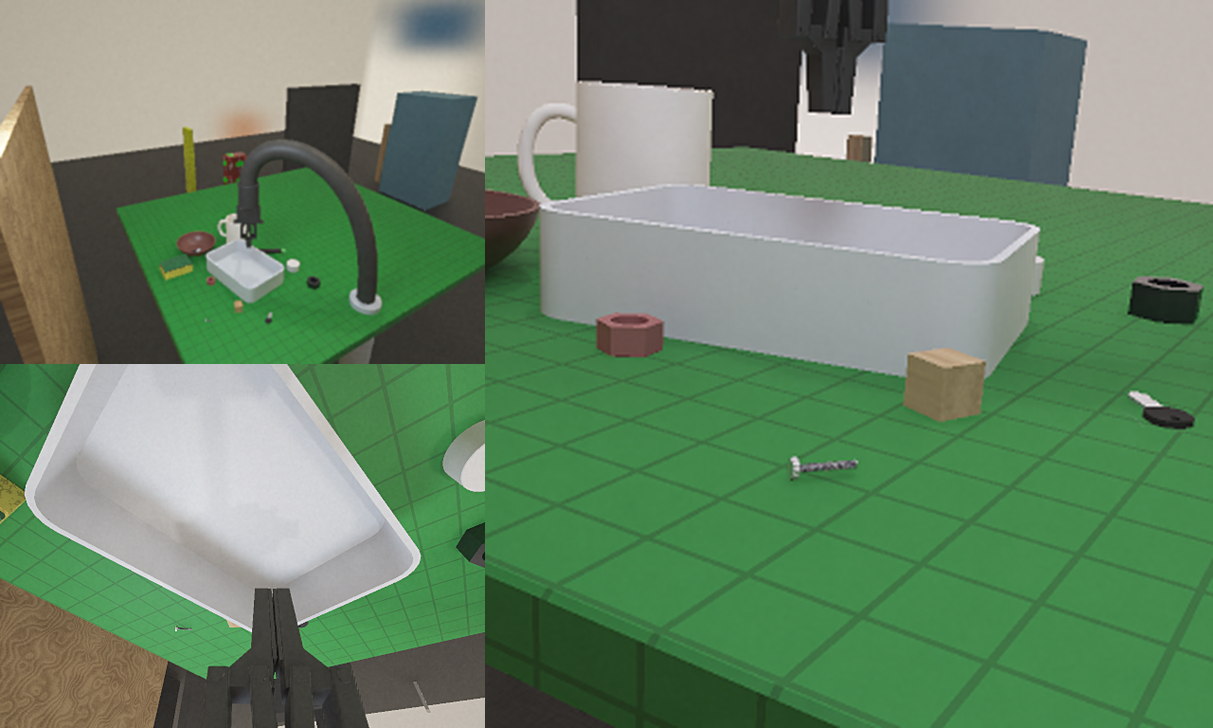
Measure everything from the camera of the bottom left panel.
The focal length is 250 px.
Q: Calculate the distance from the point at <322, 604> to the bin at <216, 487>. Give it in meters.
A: 0.142 m
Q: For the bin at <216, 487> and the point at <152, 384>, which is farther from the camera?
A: The bin at <216, 487>
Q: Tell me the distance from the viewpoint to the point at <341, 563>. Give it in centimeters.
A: 23.9 cm
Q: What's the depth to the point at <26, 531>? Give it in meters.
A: 0.233 m
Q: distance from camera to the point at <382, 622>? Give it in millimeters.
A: 339 mm
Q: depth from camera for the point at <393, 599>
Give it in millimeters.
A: 303 mm
